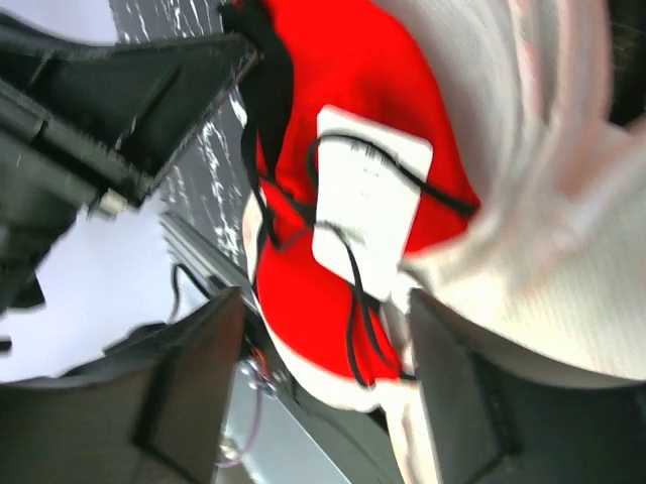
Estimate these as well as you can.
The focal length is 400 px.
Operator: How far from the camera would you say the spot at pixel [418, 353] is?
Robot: Around 0.133 meters
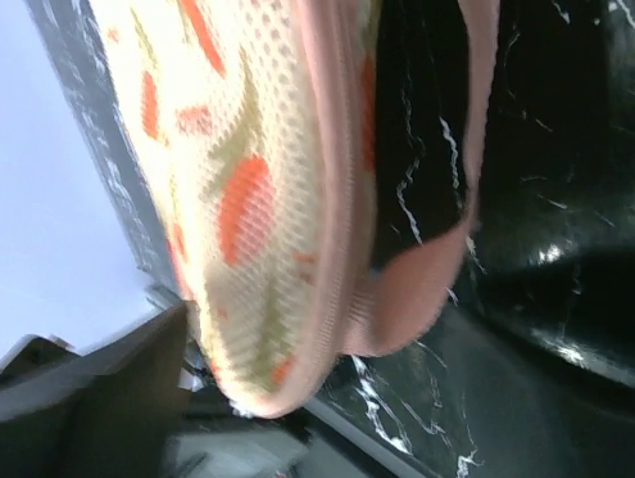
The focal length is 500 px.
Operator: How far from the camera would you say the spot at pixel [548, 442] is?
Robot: Around 0.080 meters
